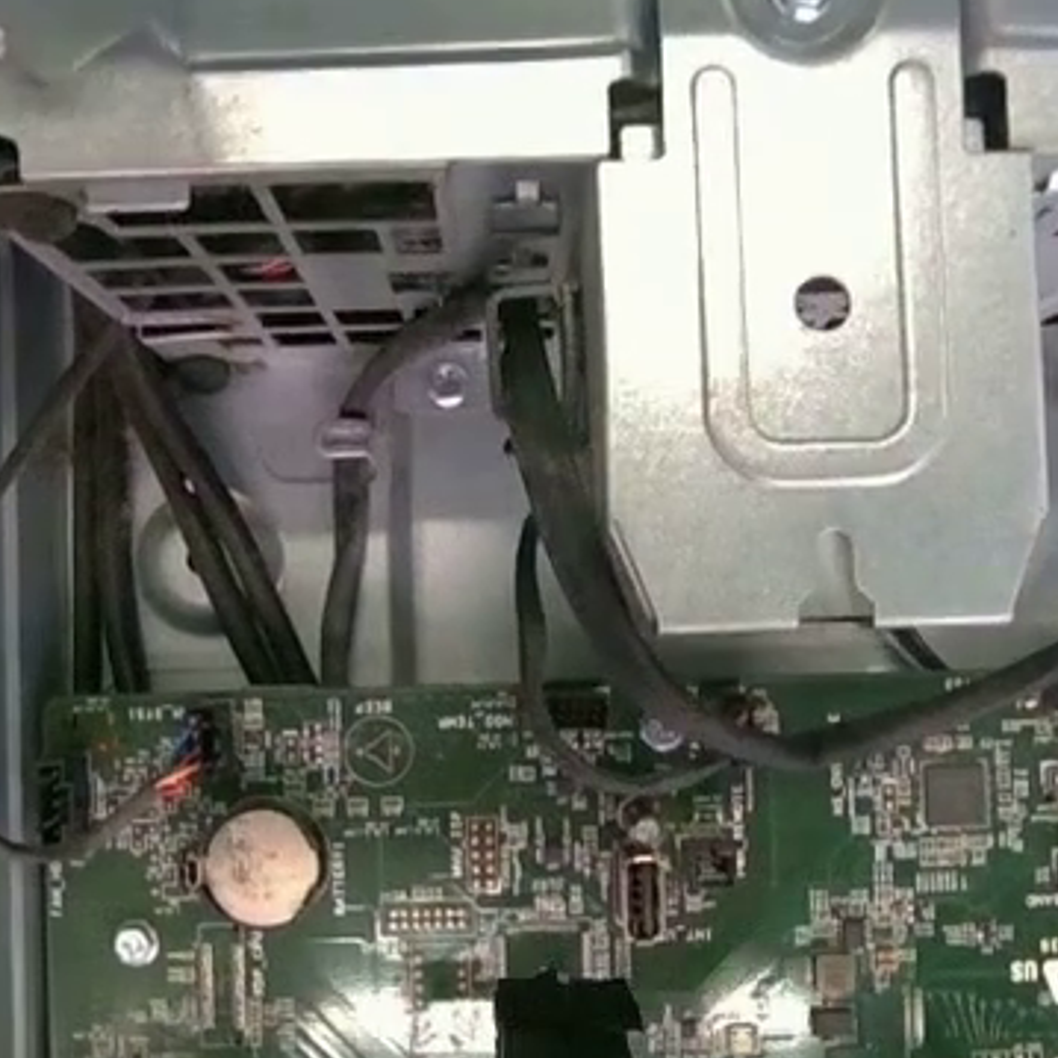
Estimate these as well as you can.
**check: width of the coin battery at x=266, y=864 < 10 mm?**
No.

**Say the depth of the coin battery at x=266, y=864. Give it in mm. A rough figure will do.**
202

